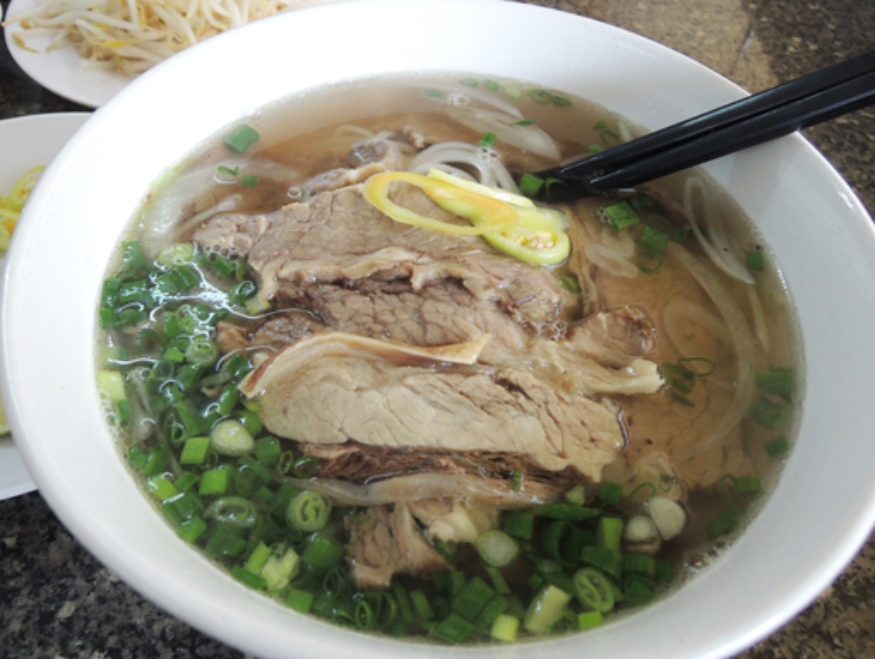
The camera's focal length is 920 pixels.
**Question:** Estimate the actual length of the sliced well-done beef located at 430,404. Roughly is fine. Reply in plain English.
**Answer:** I'd guess 0.09 m.

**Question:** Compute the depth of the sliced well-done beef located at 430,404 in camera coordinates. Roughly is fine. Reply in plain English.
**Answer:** Somewhere near 0.21 m.

